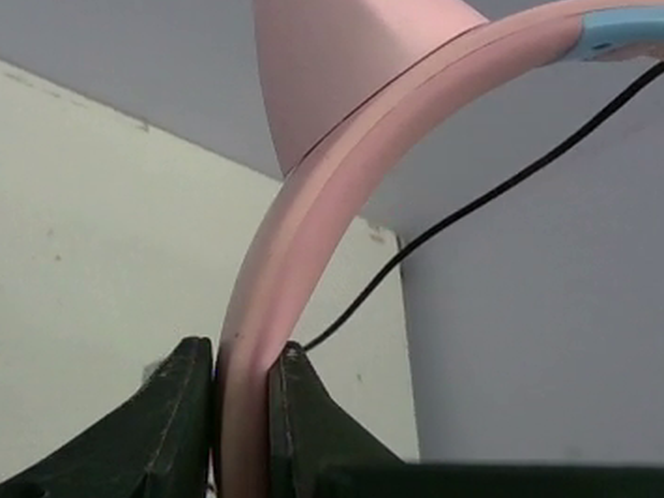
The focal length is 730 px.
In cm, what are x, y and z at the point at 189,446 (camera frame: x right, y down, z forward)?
(-2.0, 2.8, 10.3)

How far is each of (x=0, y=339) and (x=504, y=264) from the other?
26.67 inches

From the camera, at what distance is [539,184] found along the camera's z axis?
1.039 m

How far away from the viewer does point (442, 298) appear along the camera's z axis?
1099 mm

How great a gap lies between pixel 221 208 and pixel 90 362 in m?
0.278

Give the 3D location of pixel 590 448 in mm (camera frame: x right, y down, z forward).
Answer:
(301, 234, 875)

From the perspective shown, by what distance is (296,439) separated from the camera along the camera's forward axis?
0.299ft

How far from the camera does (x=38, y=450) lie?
61.7 centimetres

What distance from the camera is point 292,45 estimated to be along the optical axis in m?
0.134

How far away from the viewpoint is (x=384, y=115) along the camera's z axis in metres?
0.125

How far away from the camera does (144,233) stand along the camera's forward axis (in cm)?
79.5

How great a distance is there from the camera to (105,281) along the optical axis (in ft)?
2.410

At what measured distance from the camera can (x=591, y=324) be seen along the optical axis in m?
0.923

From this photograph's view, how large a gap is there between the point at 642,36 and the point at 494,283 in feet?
3.010

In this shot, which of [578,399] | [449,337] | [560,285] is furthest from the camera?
[449,337]

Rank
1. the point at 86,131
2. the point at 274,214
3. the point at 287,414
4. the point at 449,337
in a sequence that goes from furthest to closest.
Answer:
the point at 449,337 > the point at 86,131 > the point at 274,214 > the point at 287,414

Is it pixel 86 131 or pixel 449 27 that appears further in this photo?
pixel 86 131

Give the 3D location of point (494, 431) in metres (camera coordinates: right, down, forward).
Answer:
(0.211, 0.239, 0.969)

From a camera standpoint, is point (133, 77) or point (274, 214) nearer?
point (274, 214)

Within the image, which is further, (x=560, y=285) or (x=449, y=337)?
(x=449, y=337)

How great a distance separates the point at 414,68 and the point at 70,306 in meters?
0.635

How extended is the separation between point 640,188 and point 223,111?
1.701 ft

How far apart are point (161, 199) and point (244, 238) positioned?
121 millimetres
